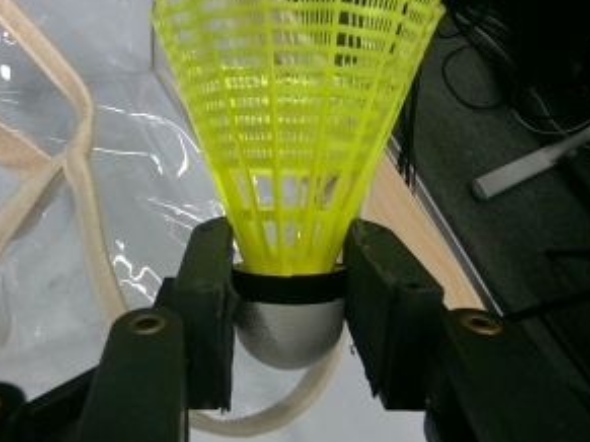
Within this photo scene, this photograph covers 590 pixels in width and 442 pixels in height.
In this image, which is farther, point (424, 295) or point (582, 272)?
point (582, 272)

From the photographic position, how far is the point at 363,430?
1.086 feet

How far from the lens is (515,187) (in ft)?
4.779

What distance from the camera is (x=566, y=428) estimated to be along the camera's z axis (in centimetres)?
5.2

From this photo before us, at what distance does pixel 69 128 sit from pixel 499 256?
126.5 centimetres

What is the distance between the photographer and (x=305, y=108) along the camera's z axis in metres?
0.080

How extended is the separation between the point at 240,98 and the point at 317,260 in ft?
0.118

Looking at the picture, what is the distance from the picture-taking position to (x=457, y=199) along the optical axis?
1.352 m

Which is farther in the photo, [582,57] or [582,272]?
[582,57]

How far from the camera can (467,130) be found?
1.478 metres

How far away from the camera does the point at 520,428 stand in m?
0.051

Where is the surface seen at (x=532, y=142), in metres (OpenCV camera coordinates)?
(0.793, -0.262, 1.566)

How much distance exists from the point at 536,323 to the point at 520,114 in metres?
0.734

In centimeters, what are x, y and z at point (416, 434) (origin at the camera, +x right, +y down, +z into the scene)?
(9.2, 16.4, 34.4)

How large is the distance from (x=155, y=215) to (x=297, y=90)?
10.92 inches

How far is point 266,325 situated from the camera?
3.54 inches

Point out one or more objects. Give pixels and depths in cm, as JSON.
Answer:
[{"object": "shuttlecock", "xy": [290, 138], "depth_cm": 8.2}]

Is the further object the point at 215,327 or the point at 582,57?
the point at 582,57
